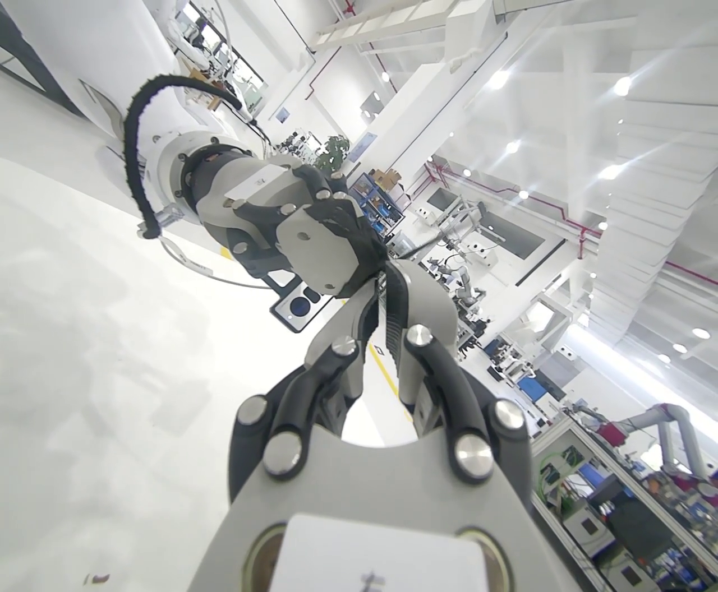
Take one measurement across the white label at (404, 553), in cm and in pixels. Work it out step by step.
Real size ≈ 3.5 cm
Edges: (280, 553), (481, 553)
Size in the image = 481 - 280 = 201 px
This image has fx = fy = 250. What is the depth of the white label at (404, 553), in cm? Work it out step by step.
Distance = focal length * real size / size in the image = 250 * 3.5 / 201 = 4.4 cm
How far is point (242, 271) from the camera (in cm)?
57.0
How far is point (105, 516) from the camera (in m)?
0.178
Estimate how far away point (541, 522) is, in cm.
223.4
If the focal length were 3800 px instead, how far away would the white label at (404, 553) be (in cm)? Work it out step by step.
Distance = focal length * real size / size in the image = 3800 * 3.5 / 201 = 66.2 cm
